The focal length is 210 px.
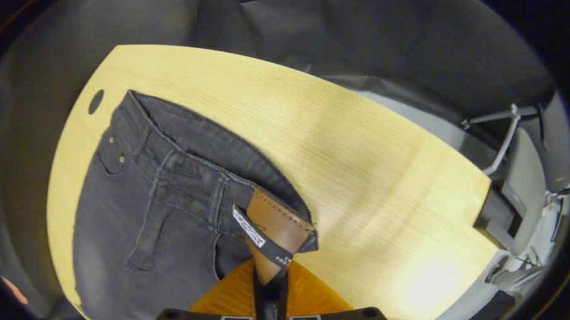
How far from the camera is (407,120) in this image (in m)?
0.14

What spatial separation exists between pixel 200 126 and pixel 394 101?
986 millimetres

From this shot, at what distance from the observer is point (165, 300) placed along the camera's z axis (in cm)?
13.1

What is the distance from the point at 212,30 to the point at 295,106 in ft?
1.83

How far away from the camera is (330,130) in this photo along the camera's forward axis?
0.15m

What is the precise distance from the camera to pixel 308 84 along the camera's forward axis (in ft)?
0.54

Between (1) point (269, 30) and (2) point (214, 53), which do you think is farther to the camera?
(1) point (269, 30)

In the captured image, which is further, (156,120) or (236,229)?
(156,120)

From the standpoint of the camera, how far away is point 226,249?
13.7 cm

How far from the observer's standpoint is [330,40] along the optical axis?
62.1 cm

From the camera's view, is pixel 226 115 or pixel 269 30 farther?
pixel 269 30

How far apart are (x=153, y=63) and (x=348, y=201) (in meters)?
0.31

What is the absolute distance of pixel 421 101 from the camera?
2.529 ft

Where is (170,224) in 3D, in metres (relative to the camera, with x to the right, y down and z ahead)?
(-0.099, 0.063, 0.149)

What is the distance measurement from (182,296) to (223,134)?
0.574 ft

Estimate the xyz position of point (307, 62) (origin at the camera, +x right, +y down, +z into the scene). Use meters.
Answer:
(0.102, -0.463, 0.761)

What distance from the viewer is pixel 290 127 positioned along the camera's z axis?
6.30 inches

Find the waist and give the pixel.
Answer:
(273, 229)
